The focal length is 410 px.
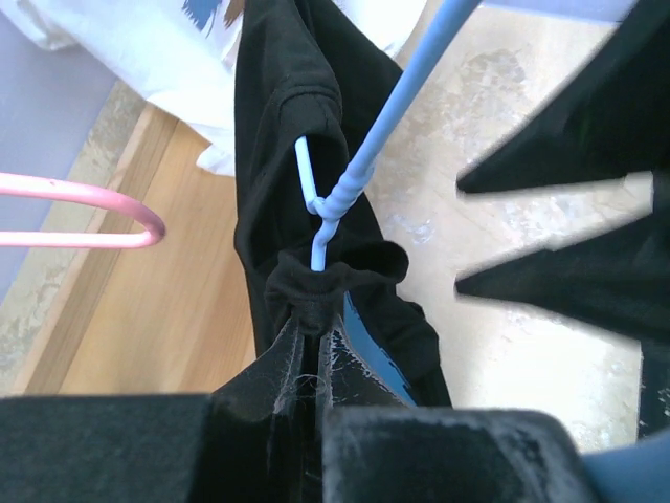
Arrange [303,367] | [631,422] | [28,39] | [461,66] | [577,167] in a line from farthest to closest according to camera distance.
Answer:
[461,66] > [28,39] > [631,422] > [577,167] > [303,367]

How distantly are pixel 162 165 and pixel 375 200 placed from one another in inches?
10.64

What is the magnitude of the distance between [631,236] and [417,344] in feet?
0.992

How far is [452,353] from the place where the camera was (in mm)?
427

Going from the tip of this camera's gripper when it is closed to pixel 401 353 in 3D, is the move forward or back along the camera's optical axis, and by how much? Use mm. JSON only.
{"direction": "forward", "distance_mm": 247}

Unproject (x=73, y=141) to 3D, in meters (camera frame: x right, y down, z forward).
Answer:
(-0.345, -0.146, 0.522)

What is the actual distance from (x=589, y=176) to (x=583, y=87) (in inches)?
1.77

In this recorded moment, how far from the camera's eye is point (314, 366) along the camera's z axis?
0.322 feet

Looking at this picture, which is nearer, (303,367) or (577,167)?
(303,367)

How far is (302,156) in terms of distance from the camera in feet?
0.442

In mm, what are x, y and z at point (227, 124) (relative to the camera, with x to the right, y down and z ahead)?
(-136, -158, 490)

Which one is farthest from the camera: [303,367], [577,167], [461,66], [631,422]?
[461,66]

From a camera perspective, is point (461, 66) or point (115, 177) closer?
point (115, 177)

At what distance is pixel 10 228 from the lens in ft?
1.533

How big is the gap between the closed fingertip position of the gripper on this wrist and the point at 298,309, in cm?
2.5

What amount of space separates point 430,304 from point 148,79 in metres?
0.401

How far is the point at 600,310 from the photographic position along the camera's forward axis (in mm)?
138

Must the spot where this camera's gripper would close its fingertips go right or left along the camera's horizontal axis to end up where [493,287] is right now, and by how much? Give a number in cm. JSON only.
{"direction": "right", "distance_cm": 6.4}

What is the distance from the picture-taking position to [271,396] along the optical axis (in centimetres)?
7.6

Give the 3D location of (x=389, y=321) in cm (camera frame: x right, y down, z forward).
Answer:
(4.9, 6.5, 40.2)

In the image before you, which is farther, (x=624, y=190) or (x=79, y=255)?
(x=624, y=190)

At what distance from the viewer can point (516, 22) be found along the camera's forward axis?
55.1 centimetres

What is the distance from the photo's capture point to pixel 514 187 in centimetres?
18.0

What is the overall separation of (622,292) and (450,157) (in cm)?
39.5

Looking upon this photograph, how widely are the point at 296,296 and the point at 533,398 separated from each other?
0.377 meters

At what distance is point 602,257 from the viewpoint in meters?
0.116

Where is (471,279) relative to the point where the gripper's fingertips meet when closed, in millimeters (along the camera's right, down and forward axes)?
(59, -16, 8)
